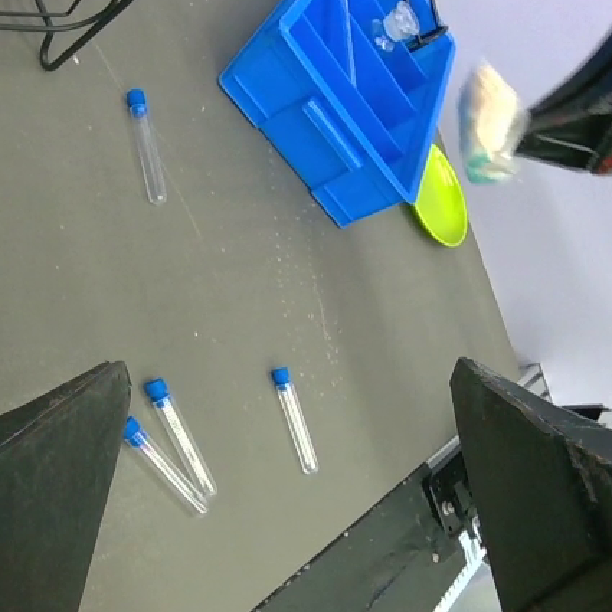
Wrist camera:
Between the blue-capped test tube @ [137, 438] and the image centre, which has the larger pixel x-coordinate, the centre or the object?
the centre
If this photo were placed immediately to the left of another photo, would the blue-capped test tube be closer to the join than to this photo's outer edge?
no
